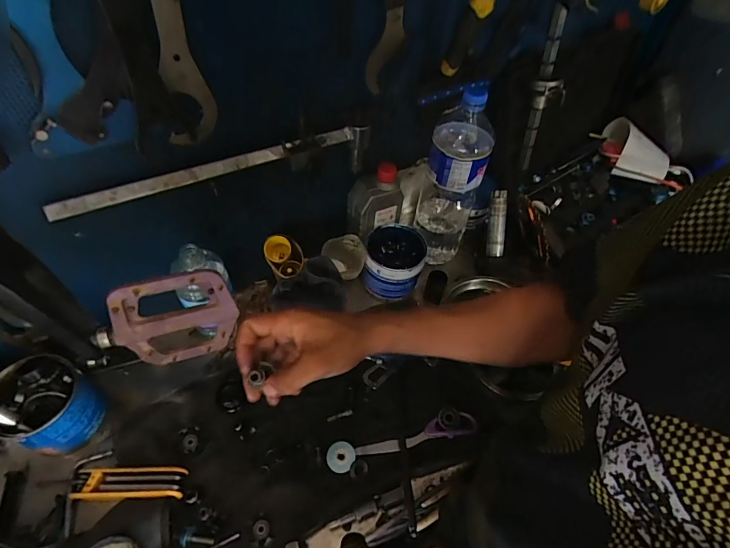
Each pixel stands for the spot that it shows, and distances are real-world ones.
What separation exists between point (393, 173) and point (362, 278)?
0.591 ft

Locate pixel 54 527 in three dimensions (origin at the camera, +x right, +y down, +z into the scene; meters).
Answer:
(-0.362, 0.295, 0.468)

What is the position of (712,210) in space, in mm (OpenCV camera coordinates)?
(202, -37, 233)

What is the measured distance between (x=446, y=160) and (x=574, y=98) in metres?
0.357

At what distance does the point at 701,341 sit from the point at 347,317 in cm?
28.1

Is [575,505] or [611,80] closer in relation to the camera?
[575,505]

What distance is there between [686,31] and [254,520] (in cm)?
109.8

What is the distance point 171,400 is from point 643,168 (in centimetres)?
92.3

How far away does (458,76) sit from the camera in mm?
564

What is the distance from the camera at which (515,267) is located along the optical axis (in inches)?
27.78

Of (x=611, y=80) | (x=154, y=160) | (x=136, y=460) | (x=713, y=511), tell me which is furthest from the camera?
(x=611, y=80)

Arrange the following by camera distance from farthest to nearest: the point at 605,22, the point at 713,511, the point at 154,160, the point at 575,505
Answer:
the point at 605,22, the point at 154,160, the point at 575,505, the point at 713,511

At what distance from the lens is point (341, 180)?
25.08 inches

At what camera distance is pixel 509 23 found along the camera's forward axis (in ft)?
1.646

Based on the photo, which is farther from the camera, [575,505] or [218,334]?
[218,334]

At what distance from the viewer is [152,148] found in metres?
0.442

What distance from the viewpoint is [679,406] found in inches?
7.81

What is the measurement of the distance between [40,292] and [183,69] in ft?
0.917

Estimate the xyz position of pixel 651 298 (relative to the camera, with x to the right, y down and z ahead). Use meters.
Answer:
(0.172, 0.015, 0.241)

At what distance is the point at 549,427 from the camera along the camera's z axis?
338 mm

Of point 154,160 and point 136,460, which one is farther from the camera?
point 136,460

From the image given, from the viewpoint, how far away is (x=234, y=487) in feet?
1.638

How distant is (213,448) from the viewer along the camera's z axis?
0.528 metres
